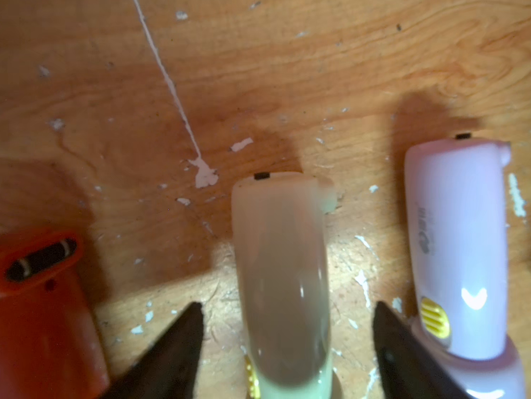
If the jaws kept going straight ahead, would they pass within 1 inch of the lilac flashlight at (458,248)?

No.

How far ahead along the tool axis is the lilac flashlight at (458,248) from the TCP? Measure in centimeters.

1.4 centimeters.

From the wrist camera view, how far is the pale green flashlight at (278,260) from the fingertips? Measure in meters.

0.028 meters.

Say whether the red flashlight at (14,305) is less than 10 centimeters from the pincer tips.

Yes.

